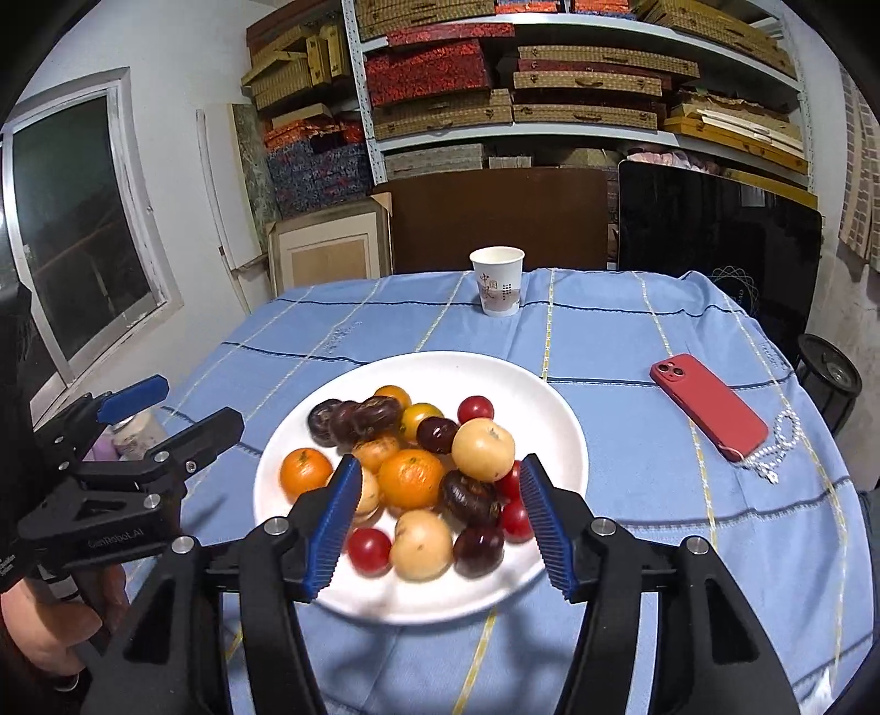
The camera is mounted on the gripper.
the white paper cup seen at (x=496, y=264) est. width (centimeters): 5.9
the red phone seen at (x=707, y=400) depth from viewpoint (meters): 0.263
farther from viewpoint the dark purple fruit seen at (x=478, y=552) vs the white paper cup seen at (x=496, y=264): white paper cup
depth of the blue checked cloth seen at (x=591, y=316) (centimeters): 43.1
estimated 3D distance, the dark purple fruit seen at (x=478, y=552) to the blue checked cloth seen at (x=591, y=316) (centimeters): 36.5
